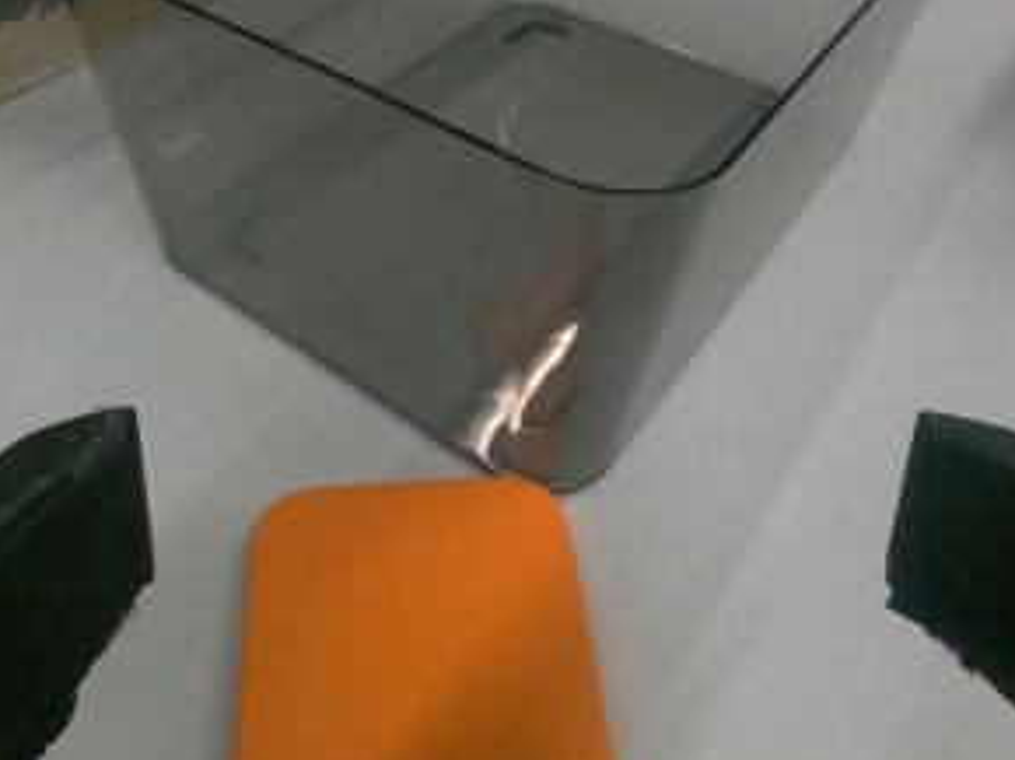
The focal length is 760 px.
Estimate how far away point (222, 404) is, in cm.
21.4
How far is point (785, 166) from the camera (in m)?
0.177
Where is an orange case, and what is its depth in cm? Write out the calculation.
Location: (418, 649)
Edges: (243, 640), (589, 640)
Span in pixels = 589 - 243 = 346 px
True span: about 7.5 cm
Distance = focal length * true span / span in pixels = 760 * 7.5 / 346 = 16.5 cm
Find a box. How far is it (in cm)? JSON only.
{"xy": [481, 190], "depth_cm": 13.3}
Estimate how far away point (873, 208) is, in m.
0.273
